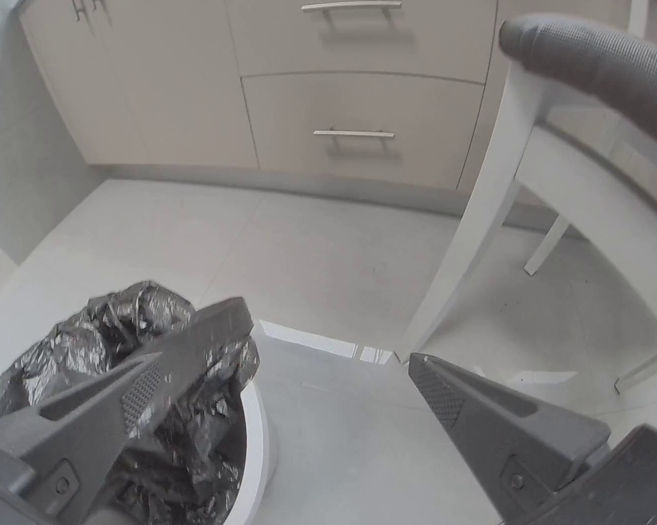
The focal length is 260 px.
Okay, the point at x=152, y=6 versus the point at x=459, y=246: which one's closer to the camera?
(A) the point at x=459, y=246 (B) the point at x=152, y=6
A
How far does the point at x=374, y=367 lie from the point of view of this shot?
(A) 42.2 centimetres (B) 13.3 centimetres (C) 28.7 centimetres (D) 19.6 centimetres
A
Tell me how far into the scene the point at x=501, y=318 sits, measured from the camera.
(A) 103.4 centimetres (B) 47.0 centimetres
B
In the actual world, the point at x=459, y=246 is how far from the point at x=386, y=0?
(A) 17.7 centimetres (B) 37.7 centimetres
B
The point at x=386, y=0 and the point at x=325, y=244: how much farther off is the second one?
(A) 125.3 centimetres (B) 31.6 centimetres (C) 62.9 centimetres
B
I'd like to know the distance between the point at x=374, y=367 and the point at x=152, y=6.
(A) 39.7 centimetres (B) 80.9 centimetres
B
